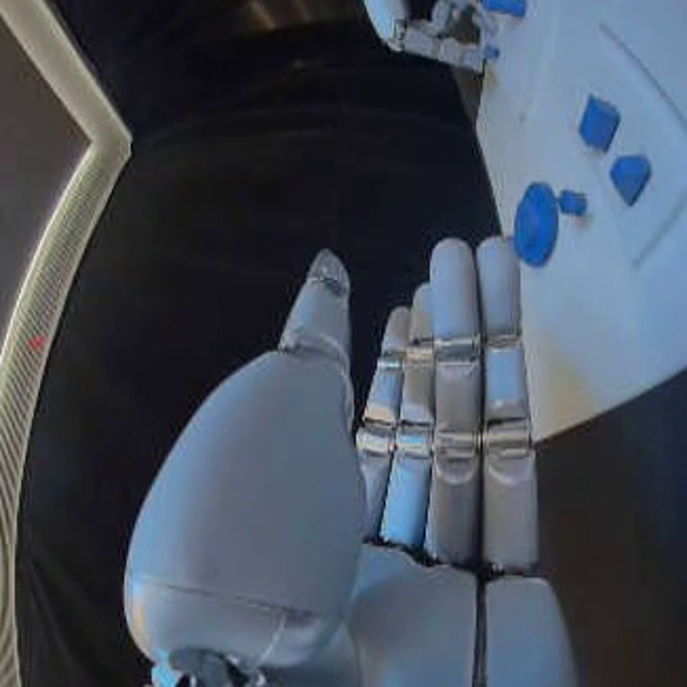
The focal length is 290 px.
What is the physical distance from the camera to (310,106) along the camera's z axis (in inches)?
45.90

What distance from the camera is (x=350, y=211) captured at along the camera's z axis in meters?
0.911

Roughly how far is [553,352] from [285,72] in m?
1.646

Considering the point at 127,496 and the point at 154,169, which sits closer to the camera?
the point at 127,496

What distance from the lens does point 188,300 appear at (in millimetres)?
851

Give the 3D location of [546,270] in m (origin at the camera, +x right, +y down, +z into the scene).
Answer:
(0.195, -0.059, 0.233)

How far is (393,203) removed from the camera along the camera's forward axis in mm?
912

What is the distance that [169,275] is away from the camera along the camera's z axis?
0.901 meters

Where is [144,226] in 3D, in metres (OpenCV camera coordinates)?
(-0.856, -0.430, 1.023)

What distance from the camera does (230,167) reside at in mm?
1070

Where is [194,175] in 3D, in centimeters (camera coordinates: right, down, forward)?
(-64.8, -61.4, 109.2)

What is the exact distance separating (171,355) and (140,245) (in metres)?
0.520

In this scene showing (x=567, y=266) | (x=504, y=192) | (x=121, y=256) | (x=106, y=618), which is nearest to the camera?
(x=567, y=266)

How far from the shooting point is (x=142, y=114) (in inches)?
50.56

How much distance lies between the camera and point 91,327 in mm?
871

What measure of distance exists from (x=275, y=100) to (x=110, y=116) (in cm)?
106.2

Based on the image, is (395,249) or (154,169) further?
(154,169)

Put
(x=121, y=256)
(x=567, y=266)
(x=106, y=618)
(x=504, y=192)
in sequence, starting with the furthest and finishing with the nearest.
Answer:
(x=121, y=256), (x=106, y=618), (x=504, y=192), (x=567, y=266)

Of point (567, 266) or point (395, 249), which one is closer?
point (567, 266)

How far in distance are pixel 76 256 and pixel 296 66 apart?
135.0 cm

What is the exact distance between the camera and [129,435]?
0.711m

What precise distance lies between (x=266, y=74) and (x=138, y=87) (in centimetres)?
73.3

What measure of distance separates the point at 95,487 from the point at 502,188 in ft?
3.937
